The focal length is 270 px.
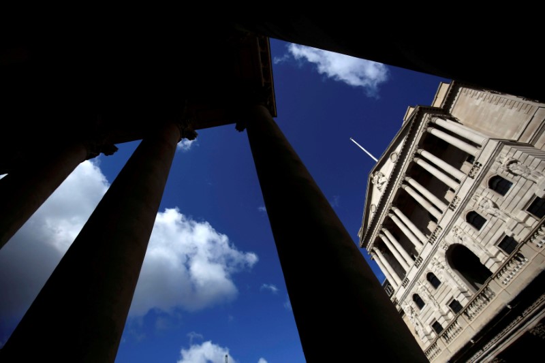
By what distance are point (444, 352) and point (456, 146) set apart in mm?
20129

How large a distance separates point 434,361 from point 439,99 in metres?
30.6

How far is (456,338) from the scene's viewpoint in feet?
68.4

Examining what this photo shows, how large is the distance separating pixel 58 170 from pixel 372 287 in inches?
437

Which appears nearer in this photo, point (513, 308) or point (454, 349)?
point (513, 308)

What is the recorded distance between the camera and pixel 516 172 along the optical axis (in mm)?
21797

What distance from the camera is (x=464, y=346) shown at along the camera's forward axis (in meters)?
19.6

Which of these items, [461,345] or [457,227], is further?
[457,227]

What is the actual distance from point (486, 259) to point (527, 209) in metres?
5.41

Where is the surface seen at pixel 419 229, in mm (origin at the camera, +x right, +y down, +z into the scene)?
(19442, 6376, 35406)

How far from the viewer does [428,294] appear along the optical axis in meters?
29.1

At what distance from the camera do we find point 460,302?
2494cm

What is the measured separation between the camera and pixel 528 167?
20953 mm

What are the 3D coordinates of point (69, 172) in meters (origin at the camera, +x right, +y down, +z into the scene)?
(-7.81, -0.34, 10.35)

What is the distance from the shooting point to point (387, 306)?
3402 mm

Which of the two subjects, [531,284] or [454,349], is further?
[454,349]

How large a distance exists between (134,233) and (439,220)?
33.2m

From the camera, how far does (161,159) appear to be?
8.12 meters

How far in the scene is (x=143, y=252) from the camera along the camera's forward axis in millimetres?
5570

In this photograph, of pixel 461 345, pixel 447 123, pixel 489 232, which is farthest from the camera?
pixel 447 123

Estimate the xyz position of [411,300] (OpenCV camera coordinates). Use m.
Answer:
(16.61, 14.20, 32.19)

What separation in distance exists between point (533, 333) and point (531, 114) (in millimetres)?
17581

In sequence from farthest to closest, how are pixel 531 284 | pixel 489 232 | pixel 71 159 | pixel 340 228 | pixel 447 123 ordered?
pixel 447 123 → pixel 489 232 → pixel 531 284 → pixel 71 159 → pixel 340 228
